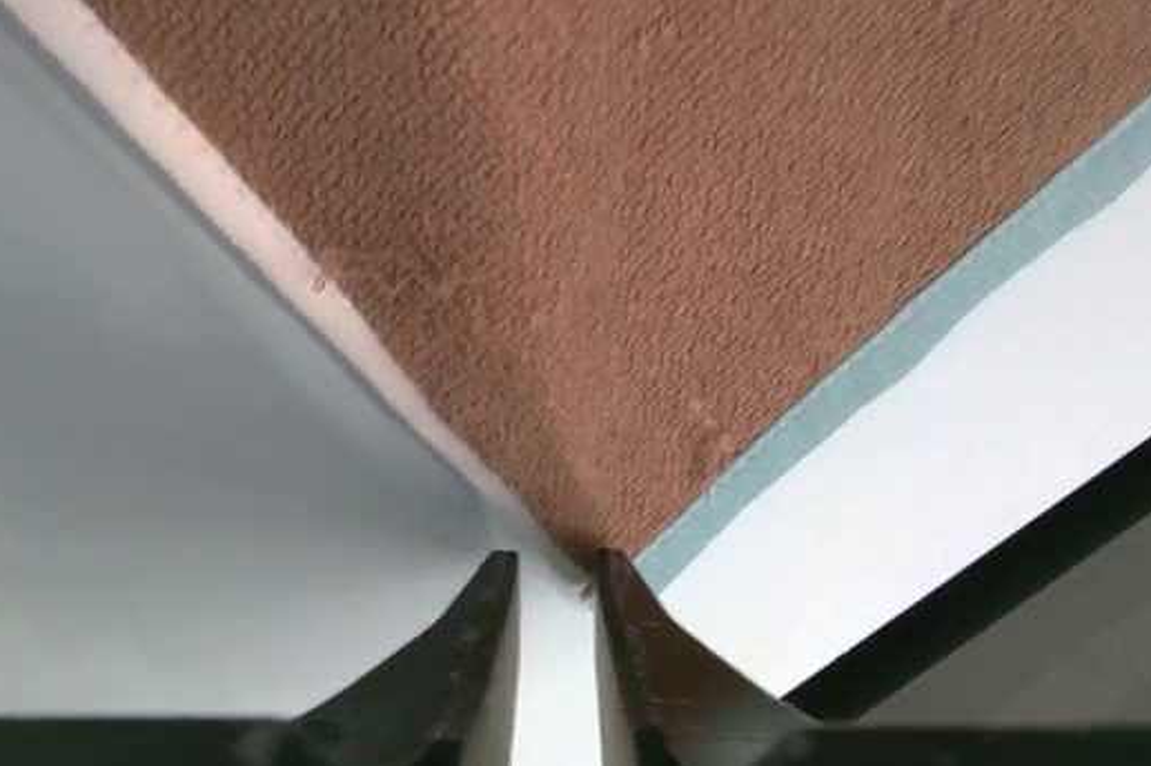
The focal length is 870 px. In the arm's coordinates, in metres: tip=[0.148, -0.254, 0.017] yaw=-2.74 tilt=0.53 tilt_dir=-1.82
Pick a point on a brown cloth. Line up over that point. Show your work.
Brown cloth: at (624, 174)
Going straight down, the gripper lands at: (538, 545)
Error right in the picture ~ 0.013 m
Error up in the picture ~ 0.064 m
Picture right, in the arm's axes = (cos(yaw), sin(yaw)) = (cos(-2.74), sin(-2.74)) = (-0.920, -0.391)
Picture up, in the arm's axes = (-sin(yaw), cos(yaw)) = (0.391, -0.920)
Move = error right * picture right + error up * picture up = 0.013 * (-0.920, -0.391) + 0.064 * (0.391, -0.920) = (0.013, -0.064) m
Goal = tip + move = (0.148, -0.254) + (0.013, -0.064) = (0.161, -0.318) m
Distance to move = sqrt(0.013**2 + (-0.064)**2) = 0.065 m
Lined up to begin with (within 0.02 m)? 0.065 >= 0.02, so no
